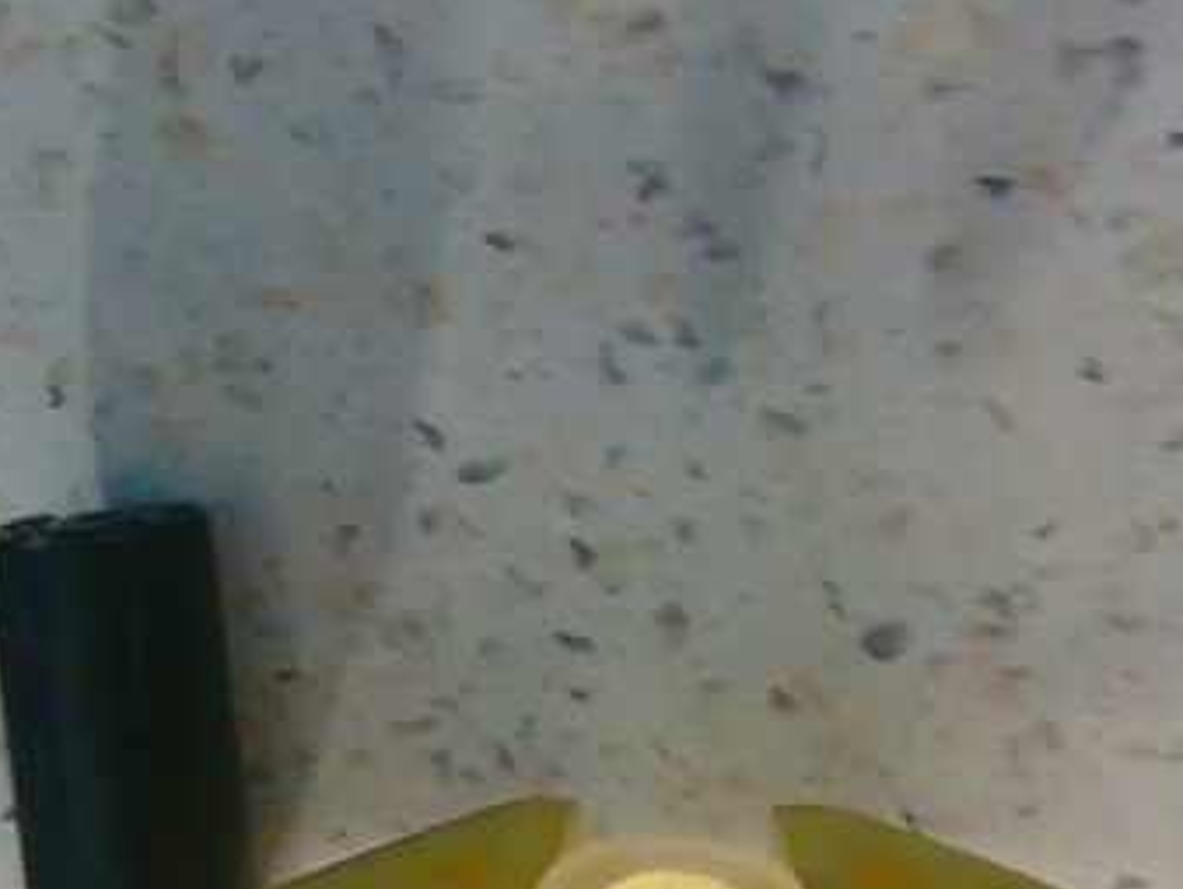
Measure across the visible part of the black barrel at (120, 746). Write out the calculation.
Physical span ≈ 1.4 cm
Edge pixels: (11, 760), (233, 732)
Span in the image = √((233 - 11)² + (760 - 732)²) = 224 px
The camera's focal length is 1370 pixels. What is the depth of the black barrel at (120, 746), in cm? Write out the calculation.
Distance = focal length · physical span / span in the image = 1370 · 1.4 / 224 = 8.6 cm
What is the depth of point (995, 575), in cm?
9.8
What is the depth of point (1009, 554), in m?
0.10
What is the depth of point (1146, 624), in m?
0.10
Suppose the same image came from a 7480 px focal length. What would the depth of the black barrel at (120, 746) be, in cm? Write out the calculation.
Distance = focal length · physical span / span in the image = 7480 · 1.4 / 224 = 46.8 cm
